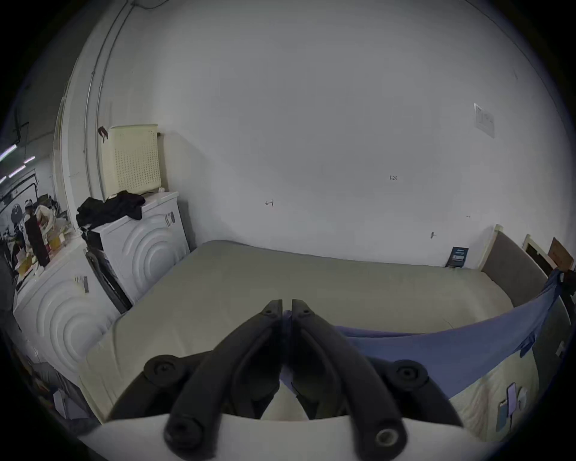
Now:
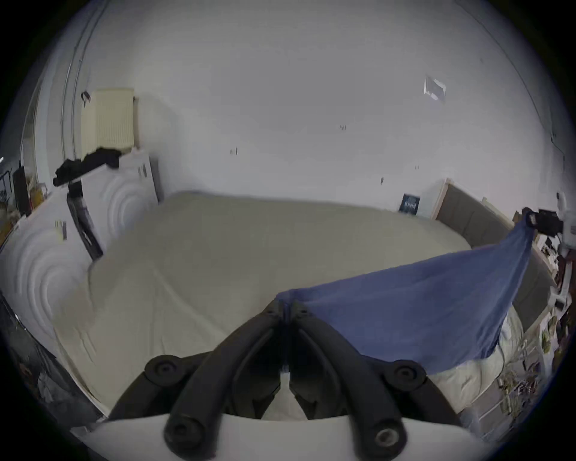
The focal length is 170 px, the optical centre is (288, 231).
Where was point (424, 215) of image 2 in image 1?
[470, 266]
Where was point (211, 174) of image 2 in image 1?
[245, 226]
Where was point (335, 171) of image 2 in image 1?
[383, 228]
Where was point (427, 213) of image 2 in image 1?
[473, 264]
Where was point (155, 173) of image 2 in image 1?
[185, 219]
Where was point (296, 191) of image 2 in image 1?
[338, 249]
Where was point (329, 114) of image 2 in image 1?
[378, 161]
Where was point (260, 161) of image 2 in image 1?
[299, 216]
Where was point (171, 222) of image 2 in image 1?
[200, 287]
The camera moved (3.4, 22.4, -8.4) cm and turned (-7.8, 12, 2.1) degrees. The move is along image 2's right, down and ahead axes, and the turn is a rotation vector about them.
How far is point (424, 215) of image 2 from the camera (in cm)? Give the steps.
Same point in image 1: (470, 266)
Lens distortion: too large to triangulate
Depth ≈ 112.5 cm
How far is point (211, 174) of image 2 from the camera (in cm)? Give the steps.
Same point in image 1: (245, 226)
Lens distortion: too large to triangulate
Depth ≈ 102.2 cm
